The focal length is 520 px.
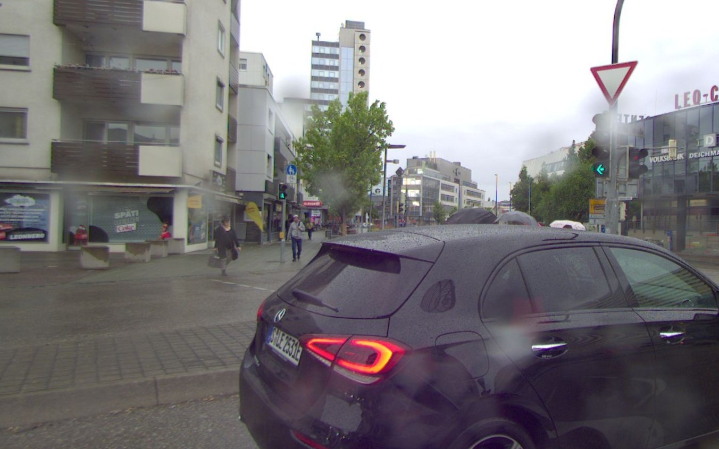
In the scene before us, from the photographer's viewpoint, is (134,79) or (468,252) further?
(134,79)

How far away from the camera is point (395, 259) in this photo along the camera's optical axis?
2313 mm

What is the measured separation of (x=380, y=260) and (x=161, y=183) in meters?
21.5

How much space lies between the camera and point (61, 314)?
22.3 metres

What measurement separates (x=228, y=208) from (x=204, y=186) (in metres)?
7.92

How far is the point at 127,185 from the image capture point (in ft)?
71.8

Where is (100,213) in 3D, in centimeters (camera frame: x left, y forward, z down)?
(1016, 2217, -41)

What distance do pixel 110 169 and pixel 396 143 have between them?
52.4 ft

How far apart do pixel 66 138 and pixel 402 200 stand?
51.2 ft

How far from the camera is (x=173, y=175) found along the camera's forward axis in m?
22.2

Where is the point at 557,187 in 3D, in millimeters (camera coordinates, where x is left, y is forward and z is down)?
(-26286, 66670, -4678)

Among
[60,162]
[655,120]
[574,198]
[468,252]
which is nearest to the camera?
[468,252]

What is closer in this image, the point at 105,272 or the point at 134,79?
the point at 105,272

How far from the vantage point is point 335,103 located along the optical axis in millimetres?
32489

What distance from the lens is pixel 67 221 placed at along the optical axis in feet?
74.5

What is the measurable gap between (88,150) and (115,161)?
111cm

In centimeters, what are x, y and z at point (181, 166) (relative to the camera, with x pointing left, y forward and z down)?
(708, 2217, -228)

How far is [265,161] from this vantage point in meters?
35.0

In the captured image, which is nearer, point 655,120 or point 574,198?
point 655,120

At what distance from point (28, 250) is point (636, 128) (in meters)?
20.9

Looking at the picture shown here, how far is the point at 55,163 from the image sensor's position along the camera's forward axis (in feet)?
71.1

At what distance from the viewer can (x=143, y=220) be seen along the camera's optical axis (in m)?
22.2

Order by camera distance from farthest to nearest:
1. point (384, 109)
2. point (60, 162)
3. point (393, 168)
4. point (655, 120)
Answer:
point (384, 109)
point (393, 168)
point (60, 162)
point (655, 120)
